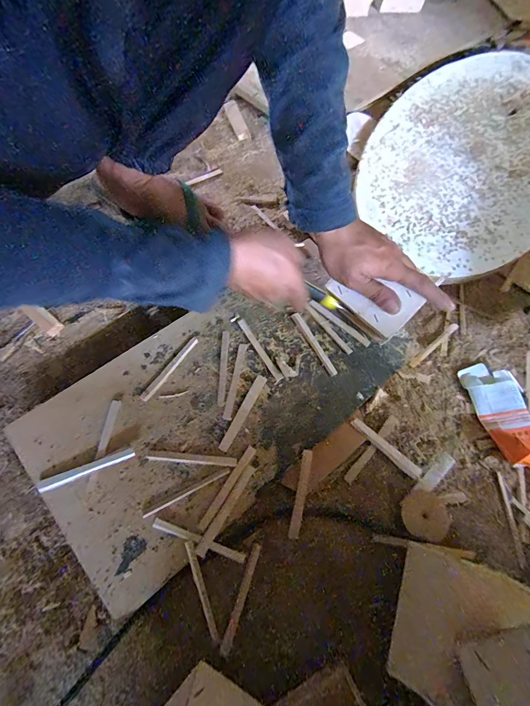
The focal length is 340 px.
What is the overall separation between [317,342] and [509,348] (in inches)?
10.39

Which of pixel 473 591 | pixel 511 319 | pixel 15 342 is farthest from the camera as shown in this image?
pixel 511 319

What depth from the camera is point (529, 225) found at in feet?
1.688

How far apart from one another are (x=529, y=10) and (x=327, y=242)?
1.027 meters

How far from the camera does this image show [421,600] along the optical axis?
319 millimetres

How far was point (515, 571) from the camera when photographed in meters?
0.327

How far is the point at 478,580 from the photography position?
12.78 inches

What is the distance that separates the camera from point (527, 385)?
1.426 feet

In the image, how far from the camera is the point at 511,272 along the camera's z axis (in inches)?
20.03

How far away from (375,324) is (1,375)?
17.26 inches

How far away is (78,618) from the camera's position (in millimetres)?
315

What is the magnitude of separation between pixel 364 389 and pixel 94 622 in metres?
0.353

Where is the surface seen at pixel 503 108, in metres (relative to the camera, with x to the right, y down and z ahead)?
(0.428, -0.440, 0.619)

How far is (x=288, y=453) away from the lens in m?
0.371

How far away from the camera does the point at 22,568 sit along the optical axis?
33.5cm

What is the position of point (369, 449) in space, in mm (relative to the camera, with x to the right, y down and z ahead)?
(117, 108, 386)

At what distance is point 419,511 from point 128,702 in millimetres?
312

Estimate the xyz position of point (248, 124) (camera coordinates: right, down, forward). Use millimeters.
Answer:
(-28, -394, 595)

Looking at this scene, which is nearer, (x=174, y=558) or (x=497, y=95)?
(x=174, y=558)

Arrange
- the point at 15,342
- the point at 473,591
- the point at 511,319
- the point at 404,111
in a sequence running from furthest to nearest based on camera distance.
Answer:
the point at 404,111 → the point at 511,319 → the point at 15,342 → the point at 473,591

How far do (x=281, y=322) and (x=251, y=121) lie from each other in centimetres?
39.8

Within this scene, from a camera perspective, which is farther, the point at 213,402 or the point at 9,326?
the point at 9,326
